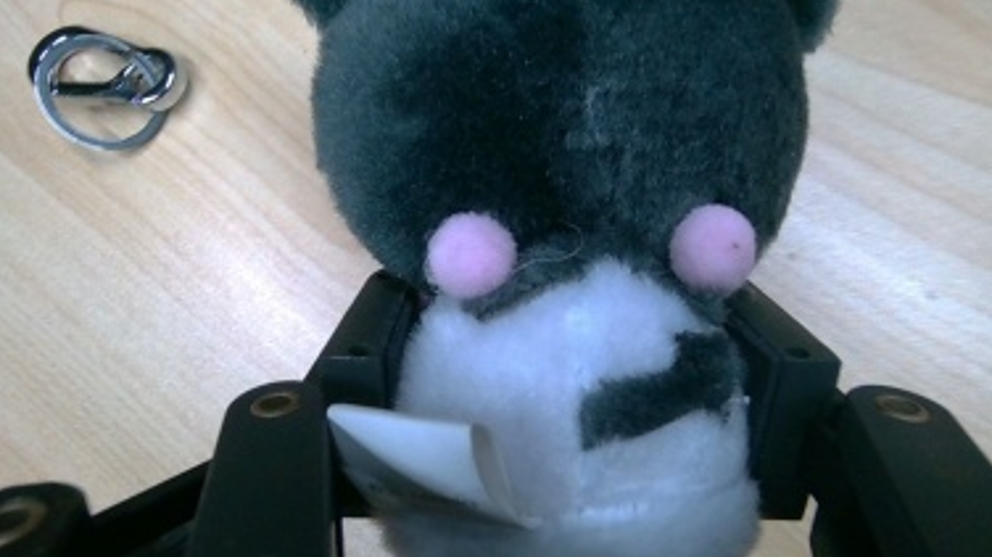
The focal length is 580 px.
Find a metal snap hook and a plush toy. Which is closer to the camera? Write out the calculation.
Metal snap hook: pixel (146, 85), depth: about 15.7 cm
Plush toy: pixel (558, 106), depth: about 7.1 cm
Compare the depths: 7.1 < 15.7
Answer: plush toy
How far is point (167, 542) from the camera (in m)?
0.064
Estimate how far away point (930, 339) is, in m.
0.135
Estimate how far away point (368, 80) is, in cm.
7.4
